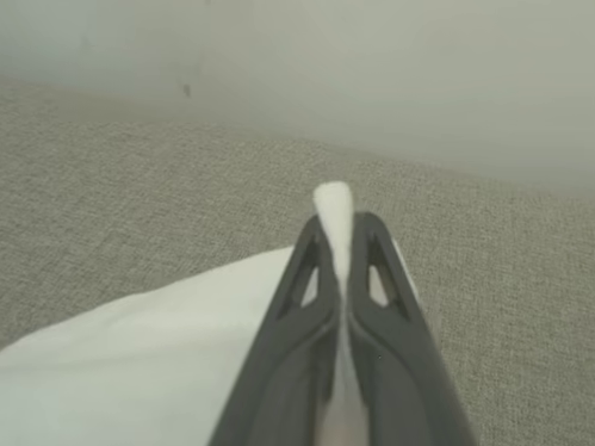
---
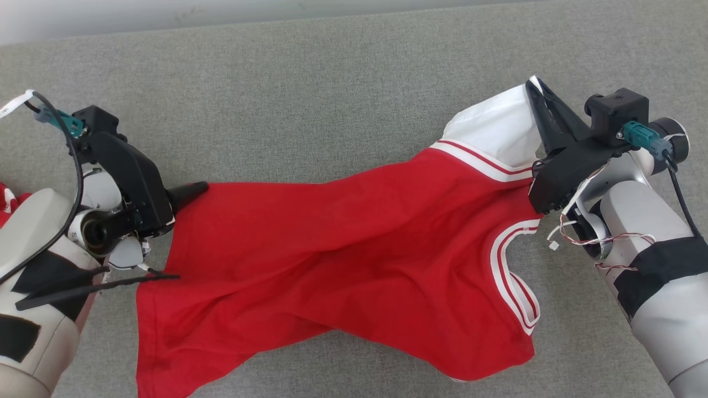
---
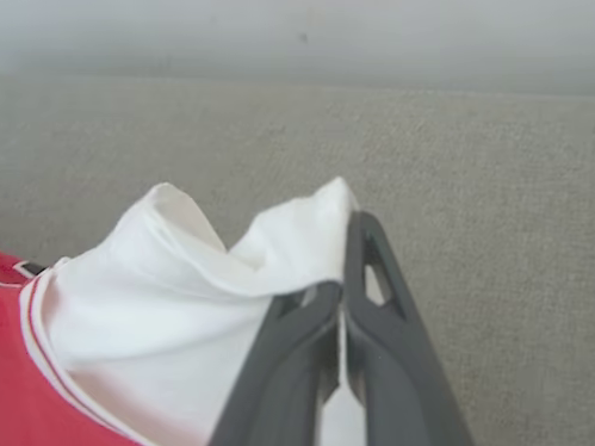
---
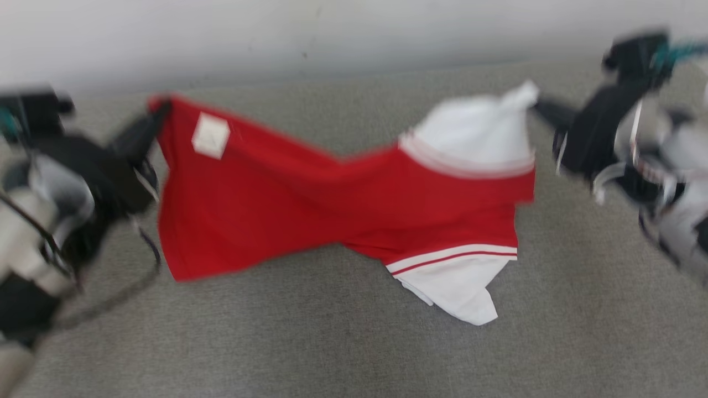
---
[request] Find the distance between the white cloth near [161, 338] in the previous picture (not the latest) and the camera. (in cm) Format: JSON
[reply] {"answer_cm": 14}
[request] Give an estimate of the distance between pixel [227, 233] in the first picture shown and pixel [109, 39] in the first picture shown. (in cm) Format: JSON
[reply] {"answer_cm": 31}
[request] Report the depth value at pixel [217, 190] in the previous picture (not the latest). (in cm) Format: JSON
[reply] {"answer_cm": 34}
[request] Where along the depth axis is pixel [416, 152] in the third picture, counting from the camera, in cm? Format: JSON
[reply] {"answer_cm": 32}
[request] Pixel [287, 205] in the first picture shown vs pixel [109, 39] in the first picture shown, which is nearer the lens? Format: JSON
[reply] {"answer": "pixel [287, 205] in the first picture shown"}
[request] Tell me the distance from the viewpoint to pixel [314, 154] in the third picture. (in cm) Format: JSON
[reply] {"answer_cm": 34}
